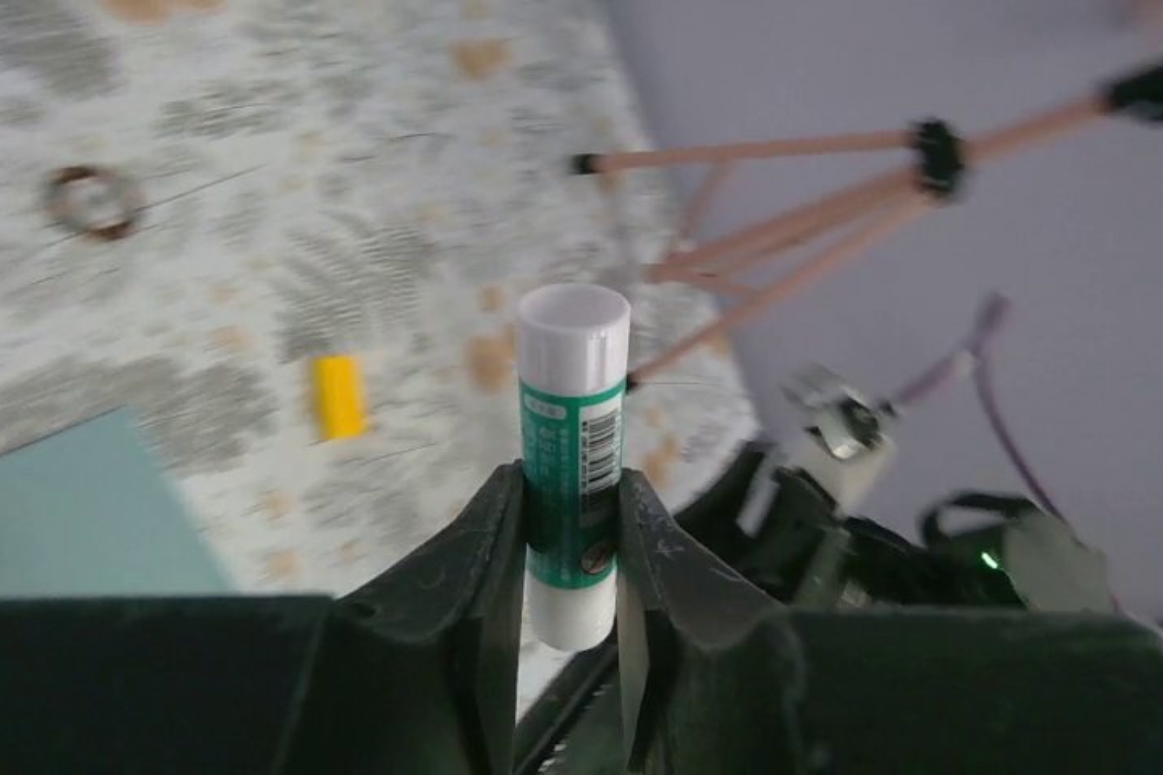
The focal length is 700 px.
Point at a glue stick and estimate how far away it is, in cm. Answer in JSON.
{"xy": [574, 314], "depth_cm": 11.6}
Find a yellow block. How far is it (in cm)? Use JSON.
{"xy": [341, 396], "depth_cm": 42.7}
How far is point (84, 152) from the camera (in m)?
0.356
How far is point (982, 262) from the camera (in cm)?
69.5
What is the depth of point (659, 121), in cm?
81.5
